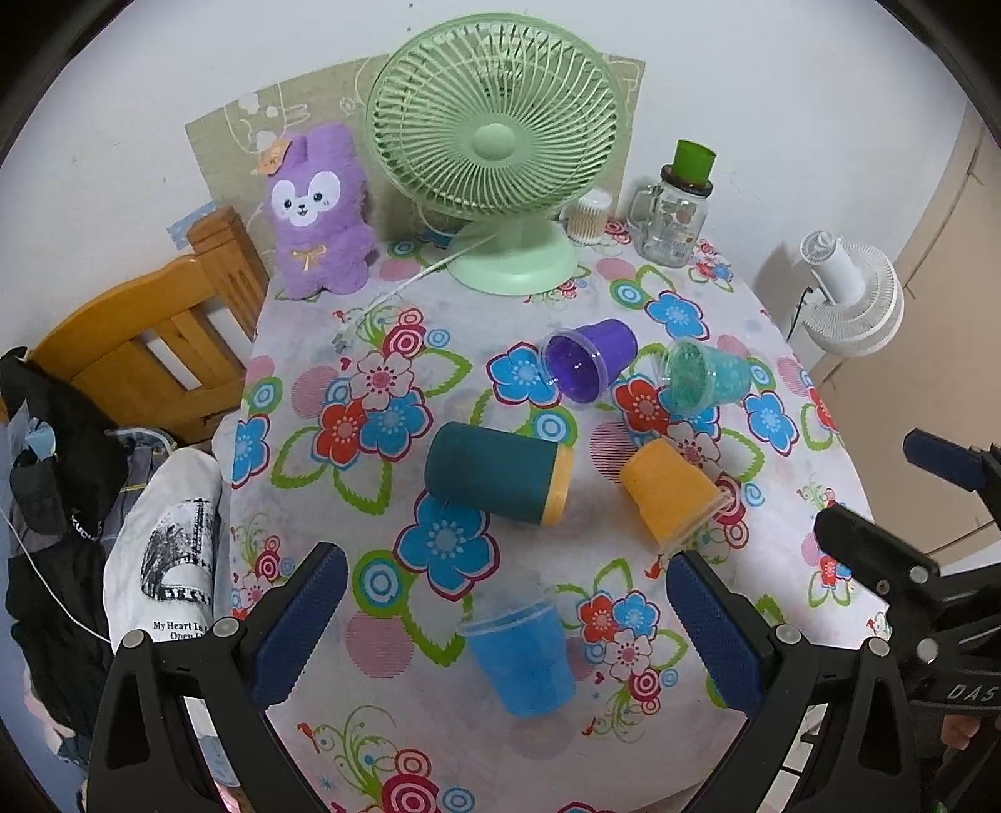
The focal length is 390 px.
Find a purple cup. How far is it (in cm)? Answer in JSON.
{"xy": [595, 357], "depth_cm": 31.5}
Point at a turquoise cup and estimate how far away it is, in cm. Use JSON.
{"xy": [700, 376], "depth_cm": 33.8}
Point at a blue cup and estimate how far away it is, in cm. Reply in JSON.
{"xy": [519, 647], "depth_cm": 21.7}
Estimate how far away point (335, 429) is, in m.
0.36
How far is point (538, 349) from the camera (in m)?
0.41
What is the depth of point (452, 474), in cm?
29.0
